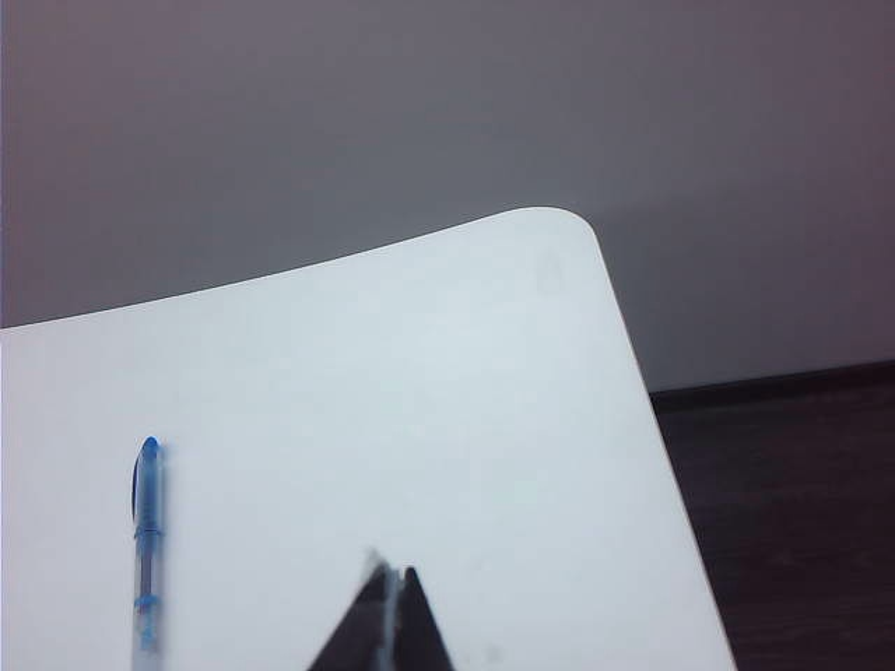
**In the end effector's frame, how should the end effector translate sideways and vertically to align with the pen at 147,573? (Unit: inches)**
5.5 in left; 6.9 in down

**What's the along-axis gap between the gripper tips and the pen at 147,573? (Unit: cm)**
13.5 cm

